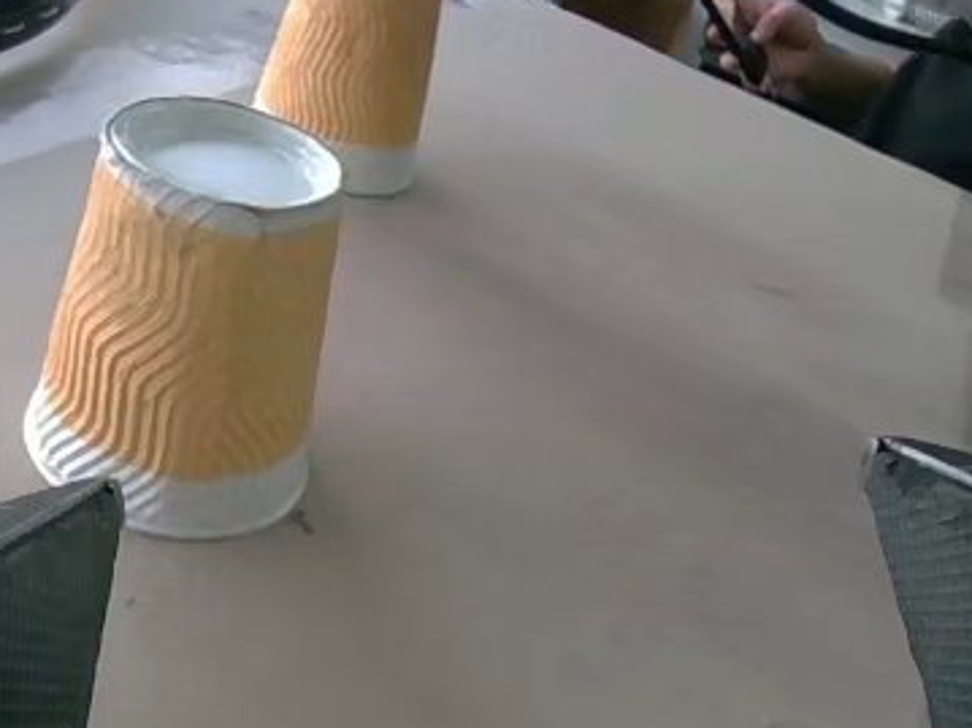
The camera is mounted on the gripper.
(1) Give the true size of the cup at 174,388 along its longest axis. [centimetres] Number only.
Solution: 9.9
(2) Looking at the picture, what's the actual width of the cup at 174,388? [centimetres] Number only.
Solution: 5.7
(3) Estimate the distance between the camera and the cup at 174,388. [centimetres] Number only.
Solution: 22.8
